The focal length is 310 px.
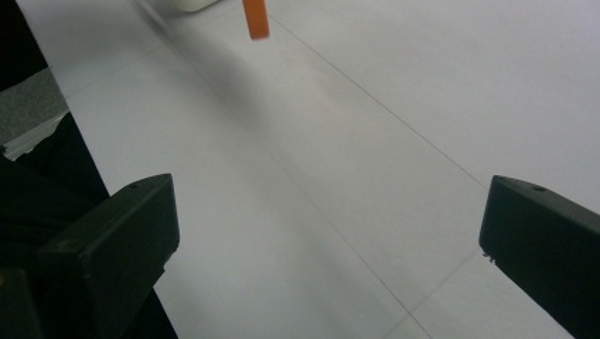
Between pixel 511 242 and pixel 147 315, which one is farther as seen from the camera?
pixel 147 315

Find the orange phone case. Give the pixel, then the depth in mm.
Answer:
(256, 19), 171 mm

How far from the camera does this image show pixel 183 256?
194 mm

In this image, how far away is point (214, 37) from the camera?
293 millimetres

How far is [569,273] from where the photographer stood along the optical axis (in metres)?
0.067

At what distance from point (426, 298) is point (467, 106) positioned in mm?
144

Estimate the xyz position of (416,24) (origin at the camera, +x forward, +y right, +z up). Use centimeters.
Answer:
(27.7, 10.6, 13.1)

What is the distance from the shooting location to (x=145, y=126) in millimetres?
248

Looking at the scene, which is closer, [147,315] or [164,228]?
[164,228]

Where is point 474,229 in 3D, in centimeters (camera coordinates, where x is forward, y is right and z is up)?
(18.5, 10.6, -3.7)

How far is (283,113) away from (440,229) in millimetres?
138

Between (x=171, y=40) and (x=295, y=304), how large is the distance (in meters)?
0.266

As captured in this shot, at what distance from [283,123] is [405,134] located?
0.090 metres

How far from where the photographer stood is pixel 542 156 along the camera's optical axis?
204mm

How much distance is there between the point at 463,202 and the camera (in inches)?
7.64

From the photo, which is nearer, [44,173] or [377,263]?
[377,263]

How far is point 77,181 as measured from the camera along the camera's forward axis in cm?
30.6

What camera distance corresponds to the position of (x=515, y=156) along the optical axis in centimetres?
20.6
